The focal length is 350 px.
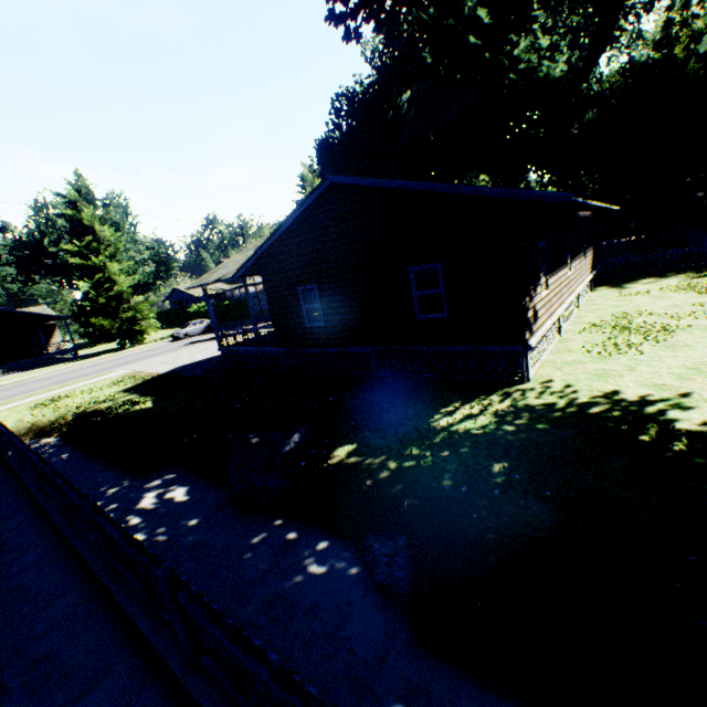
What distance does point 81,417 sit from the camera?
15.0 meters

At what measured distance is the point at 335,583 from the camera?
18.7 feet

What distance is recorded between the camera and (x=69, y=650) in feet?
17.9

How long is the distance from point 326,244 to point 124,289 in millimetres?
34832

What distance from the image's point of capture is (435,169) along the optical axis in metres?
42.9

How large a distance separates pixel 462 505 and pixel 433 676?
6.90 ft

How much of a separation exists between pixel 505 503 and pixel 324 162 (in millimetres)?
59405

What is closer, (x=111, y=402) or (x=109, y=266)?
(x=111, y=402)

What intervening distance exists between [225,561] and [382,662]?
352 cm

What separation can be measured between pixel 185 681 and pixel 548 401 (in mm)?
8208

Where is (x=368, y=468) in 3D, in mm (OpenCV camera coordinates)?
(295, 2281, 6984)

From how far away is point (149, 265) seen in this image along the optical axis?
174 ft

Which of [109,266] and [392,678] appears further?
[109,266]

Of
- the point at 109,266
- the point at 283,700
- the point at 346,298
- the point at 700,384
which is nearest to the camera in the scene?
the point at 283,700

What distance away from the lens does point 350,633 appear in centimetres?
488

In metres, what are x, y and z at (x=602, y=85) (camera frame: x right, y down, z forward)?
(25.68, -27.61, 36.44)

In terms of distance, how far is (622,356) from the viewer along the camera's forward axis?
1023 cm

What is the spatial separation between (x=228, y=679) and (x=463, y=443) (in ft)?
17.3

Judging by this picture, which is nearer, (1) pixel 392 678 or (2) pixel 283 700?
(2) pixel 283 700

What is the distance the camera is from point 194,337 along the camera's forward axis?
37.8m

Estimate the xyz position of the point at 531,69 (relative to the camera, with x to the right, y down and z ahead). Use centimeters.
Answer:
(606, -966, 1201)

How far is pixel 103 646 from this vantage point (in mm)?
5391

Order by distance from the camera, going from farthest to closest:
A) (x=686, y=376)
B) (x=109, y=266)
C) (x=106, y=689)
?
(x=109, y=266) → (x=686, y=376) → (x=106, y=689)
